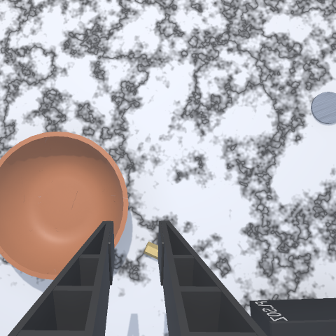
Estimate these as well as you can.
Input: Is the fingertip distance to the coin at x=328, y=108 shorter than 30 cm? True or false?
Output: true
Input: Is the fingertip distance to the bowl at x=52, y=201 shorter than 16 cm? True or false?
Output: true
